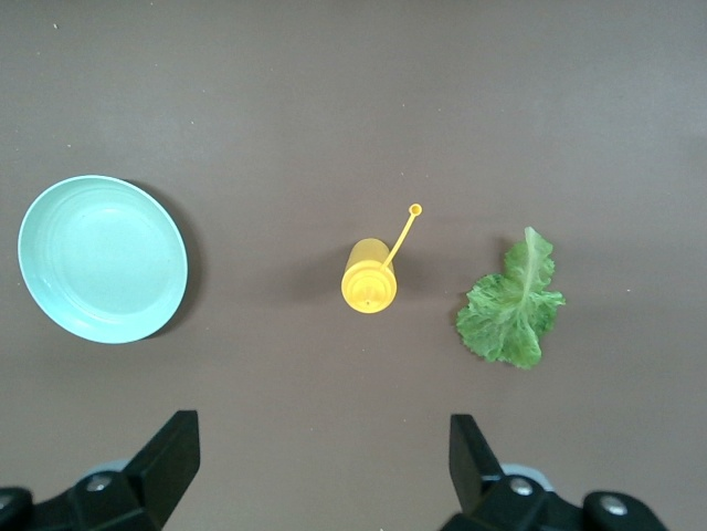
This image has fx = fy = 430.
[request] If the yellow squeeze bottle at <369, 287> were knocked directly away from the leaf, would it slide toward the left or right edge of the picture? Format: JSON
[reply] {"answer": "left"}
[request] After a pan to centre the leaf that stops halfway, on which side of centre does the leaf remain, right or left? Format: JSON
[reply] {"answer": "right"}
